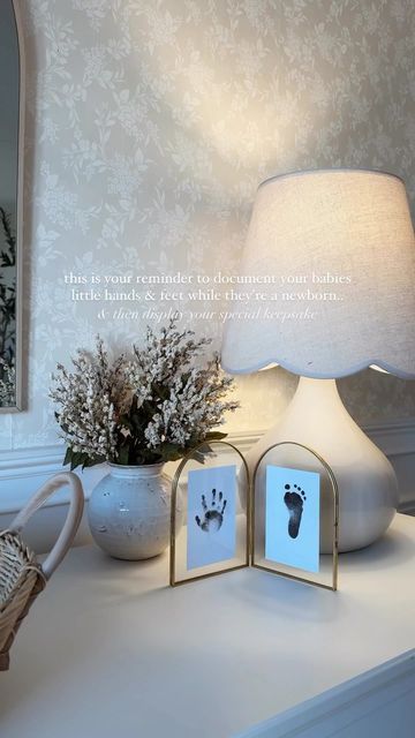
(1) How much distance lies between the light blue paper at 293,518 and the dried flower arrangement at 140,401, point to point?
Solution: 0.27 m
(2) How much distance lies between the textured ceramic vase at 131,511 and the point at 309,68, point to point?
Solution: 0.94 m
(3) How much distance lies between the white textured lamp base at 344,458 and the handprint artwork at 211,516, point to point?
Solution: 0.23 m
(4) How much distance lies between the hinged double frame at 255,514 and the point at 126,604, point to point?
Solution: 0.27 m
(5) How much distance lies between the point at 369,480 and the point at 2,352, point to point?
Solution: 0.57 m
(6) From this vantage point, how far off is the handprint artwork at 211,516?
Solution: 1.30 m
